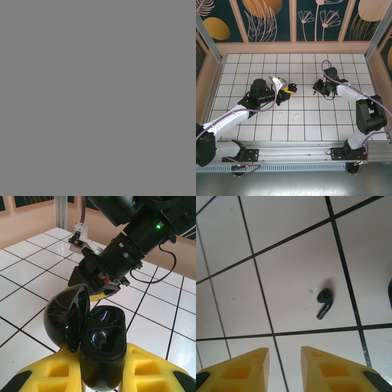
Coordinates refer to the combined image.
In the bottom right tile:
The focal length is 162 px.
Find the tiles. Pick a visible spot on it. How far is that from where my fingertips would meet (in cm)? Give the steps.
Where the fingertips would meet: at (285, 355), depth: about 9.3 cm
Tiles: at (294, 269), depth: about 17.0 cm
Forward = object depth - fingertip depth = 17.0 - 9.3 = 7.7 cm
Right of the fingertips: about 1.1 cm
Down from the fingertips: about -6.2 cm
Total distance = sqrt(forward^2 + right^2 + down^2) = sqrt(7.7^2 + 1.1^2 + (-6.2)^2) = 9.9 cm
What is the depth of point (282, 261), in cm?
17.6
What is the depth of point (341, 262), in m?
0.143
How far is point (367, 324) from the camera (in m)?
0.138
